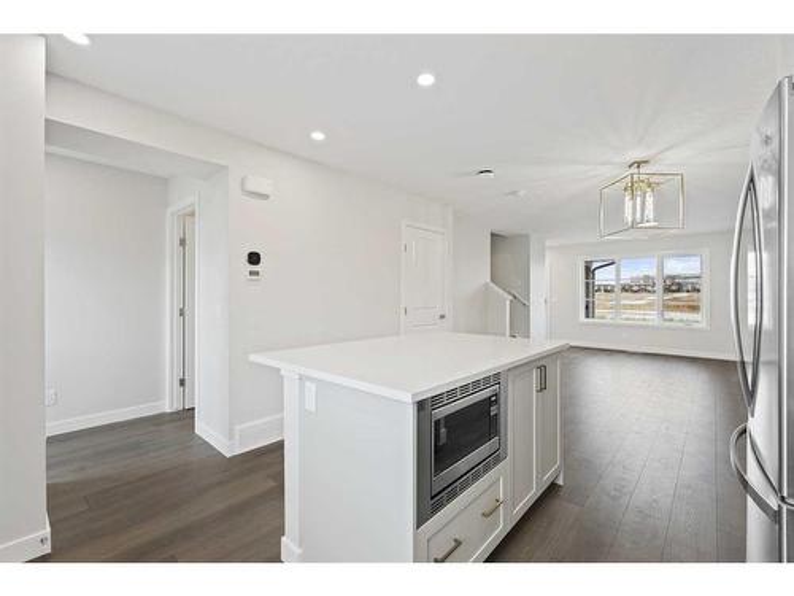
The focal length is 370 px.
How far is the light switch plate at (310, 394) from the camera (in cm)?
150.9
